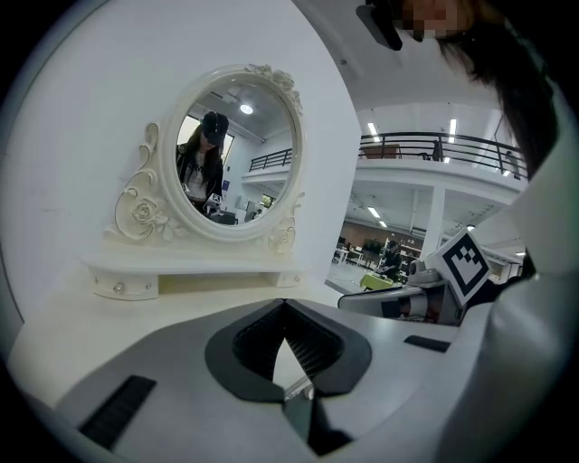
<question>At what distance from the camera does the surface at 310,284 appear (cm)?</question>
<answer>62.3 centimeters</answer>
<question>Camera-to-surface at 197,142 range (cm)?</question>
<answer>32.0 centimeters</answer>
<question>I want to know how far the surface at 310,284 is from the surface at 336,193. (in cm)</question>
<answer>61.5 centimeters</answer>
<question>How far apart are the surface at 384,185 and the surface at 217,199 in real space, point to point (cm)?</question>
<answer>336.3 centimeters</answer>
